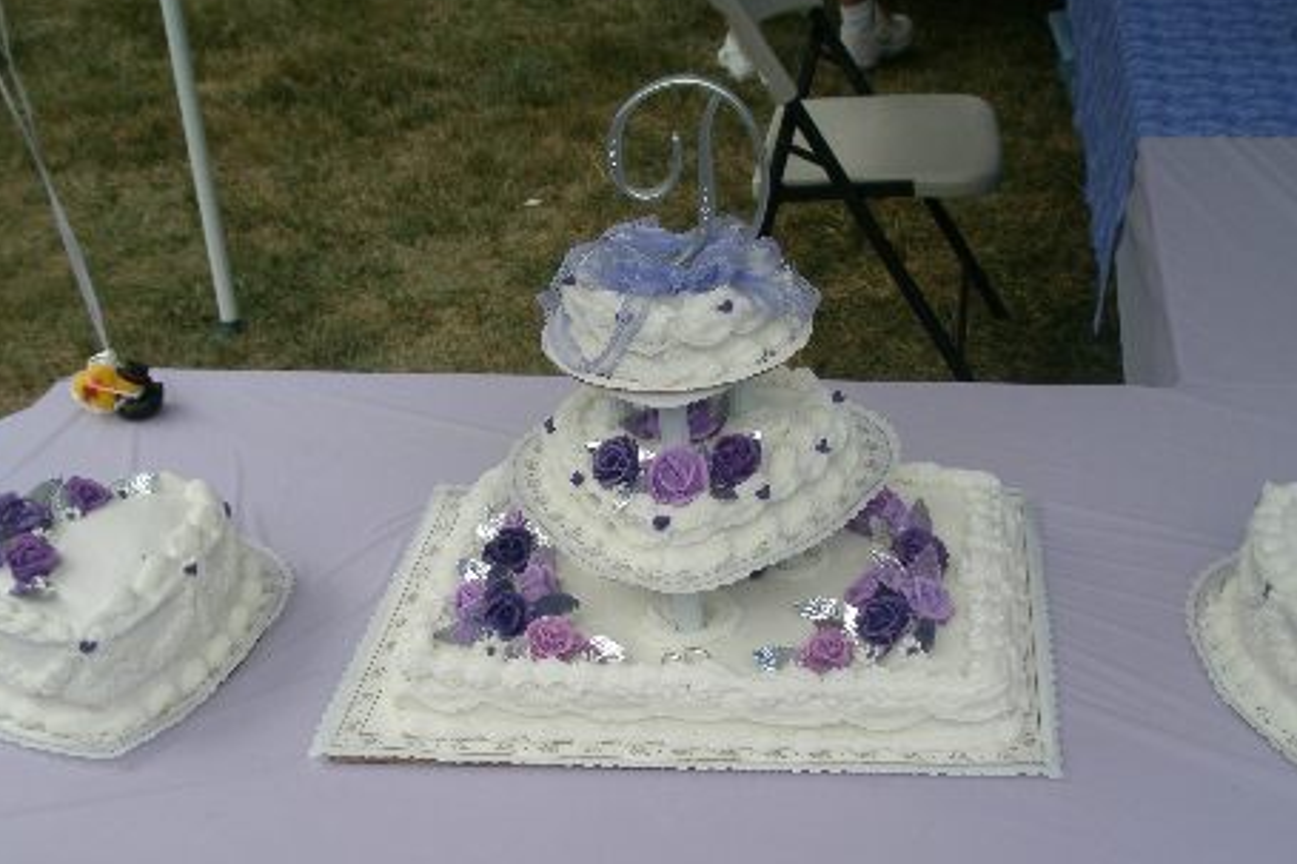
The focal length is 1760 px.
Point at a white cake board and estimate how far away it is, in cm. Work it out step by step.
Location: (679, 745)
Edges: (337, 700), (1050, 700)
Apparent size = 1050 - 337 = 713 px
Actual size ≈ 48.0 cm
Depth = focal length × actual size / apparent size = 1760 × 48.0 / 713 = 118.5 cm
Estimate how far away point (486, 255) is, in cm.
275.4
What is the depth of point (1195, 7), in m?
2.182
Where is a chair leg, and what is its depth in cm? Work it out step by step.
Location: (910, 289)
Edges: (850, 195), (970, 380)
Apparent size = √((970 - 850)² + (380 - 195)²) = 221 px
Actual size ≈ 27.4 cm
Depth = focal length × actual size / apparent size = 1760 × 27.4 / 221 = 218.2 cm
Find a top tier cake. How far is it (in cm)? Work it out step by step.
Location: (674, 309)
Edges: (545, 317), (819, 297)
Apparent size = √((819 - 545)² + (317 - 297)²) = 275 px
Actual size ≈ 17.2 cm
Depth = focal length × actual size / apparent size = 1760 × 17.2 / 275 = 110.1 cm
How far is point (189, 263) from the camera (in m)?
2.787
